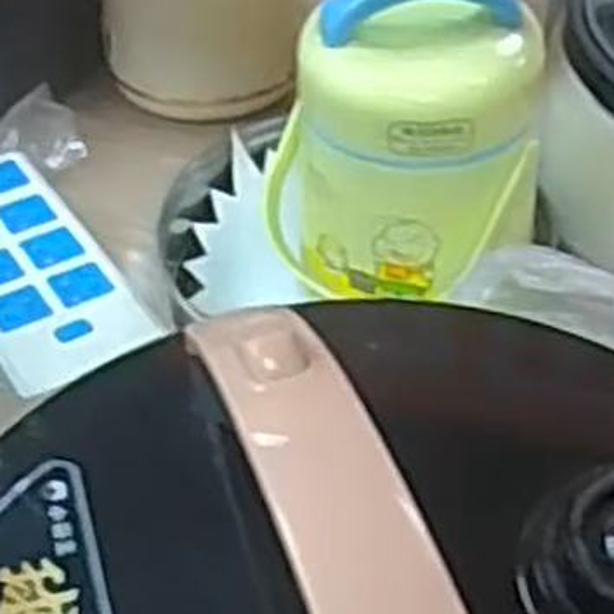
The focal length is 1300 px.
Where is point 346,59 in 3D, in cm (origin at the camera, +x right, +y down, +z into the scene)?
(2.0, -12.6, 65.9)

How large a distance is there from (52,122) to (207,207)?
0.538 ft

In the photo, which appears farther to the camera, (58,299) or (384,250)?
(58,299)

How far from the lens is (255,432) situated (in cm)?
33.1

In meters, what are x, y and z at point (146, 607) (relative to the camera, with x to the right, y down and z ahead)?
(-0.042, 0.079, 0.343)

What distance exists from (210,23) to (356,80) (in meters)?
0.282

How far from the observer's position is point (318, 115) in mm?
680

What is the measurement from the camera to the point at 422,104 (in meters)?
0.664

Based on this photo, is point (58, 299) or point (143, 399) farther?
point (58, 299)

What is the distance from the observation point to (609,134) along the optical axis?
76.5 cm

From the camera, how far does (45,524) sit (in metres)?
0.367

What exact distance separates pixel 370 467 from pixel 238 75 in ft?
2.170

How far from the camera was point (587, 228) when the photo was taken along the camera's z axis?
78.5 cm

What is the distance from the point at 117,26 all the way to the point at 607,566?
684mm

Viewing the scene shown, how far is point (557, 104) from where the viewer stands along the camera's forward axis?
78.1 centimetres

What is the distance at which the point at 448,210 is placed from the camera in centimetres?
67.4

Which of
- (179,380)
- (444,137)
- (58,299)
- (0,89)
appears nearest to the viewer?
(179,380)

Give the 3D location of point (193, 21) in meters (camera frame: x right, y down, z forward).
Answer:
(-0.080, -0.202, 0.911)

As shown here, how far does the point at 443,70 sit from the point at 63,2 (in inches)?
14.65

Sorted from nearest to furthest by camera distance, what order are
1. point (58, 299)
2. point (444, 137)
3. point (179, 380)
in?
point (179, 380)
point (444, 137)
point (58, 299)

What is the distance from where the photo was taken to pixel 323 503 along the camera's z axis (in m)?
0.311

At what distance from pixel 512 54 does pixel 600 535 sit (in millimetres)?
372

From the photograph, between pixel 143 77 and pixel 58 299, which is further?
pixel 143 77
